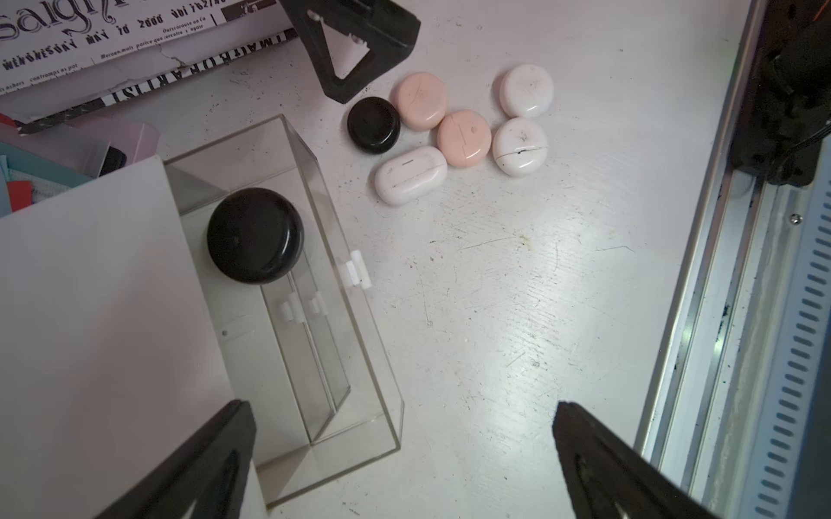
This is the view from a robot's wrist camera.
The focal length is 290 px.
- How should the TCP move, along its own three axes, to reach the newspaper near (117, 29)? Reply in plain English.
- The end effector reaches the newspaper near (117, 29) with its fingertips after moving 23.0 centimeters to the left, 13.2 centimeters up and 21.0 centimeters forward.
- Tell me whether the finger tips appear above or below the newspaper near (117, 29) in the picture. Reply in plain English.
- In the picture, the finger tips are below the newspaper near (117, 29).
